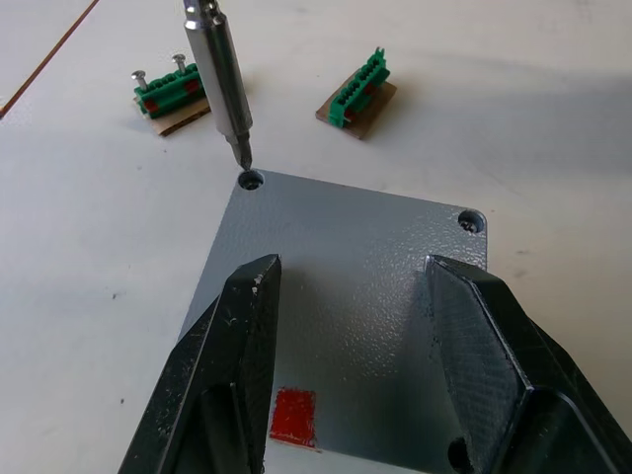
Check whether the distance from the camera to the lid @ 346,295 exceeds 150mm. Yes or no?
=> no
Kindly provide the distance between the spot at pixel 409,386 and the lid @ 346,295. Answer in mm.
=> 25
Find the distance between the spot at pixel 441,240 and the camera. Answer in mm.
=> 102
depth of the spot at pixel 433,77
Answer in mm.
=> 220
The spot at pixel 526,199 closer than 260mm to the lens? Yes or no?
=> yes
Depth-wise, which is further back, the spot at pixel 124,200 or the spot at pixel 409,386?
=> spot at pixel 124,200
